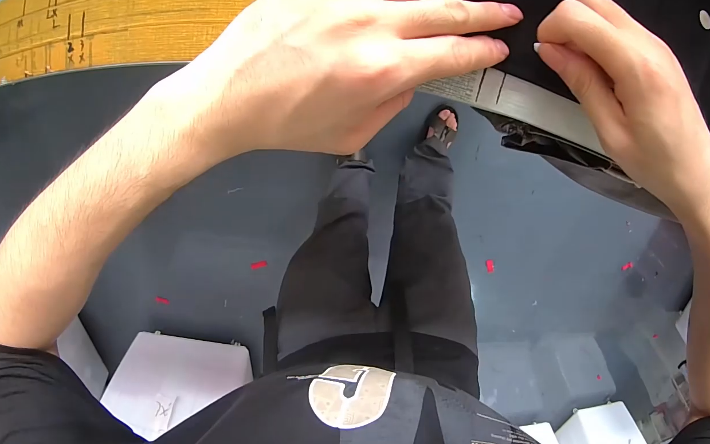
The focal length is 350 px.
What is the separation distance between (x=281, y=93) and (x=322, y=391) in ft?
0.636

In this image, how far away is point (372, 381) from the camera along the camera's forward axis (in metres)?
0.239

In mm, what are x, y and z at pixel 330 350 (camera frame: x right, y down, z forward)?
(-31, 164, 433)

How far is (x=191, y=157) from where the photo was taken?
5.74 inches

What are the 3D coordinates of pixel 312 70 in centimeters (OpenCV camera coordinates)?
(-1.6, -5.8, 12.5)

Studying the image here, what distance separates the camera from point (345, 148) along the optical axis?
16.3 centimetres

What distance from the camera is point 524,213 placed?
4.168 feet

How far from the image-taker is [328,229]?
2.197 ft

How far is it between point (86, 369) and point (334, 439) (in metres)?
1.878

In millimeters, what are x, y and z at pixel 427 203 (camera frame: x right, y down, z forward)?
(153, -40, 740)

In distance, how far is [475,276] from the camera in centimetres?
139.0

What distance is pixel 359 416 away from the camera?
0.208 m

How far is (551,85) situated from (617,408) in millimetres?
2852

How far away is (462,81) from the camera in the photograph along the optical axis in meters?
0.177

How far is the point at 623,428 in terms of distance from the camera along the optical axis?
163.4cm
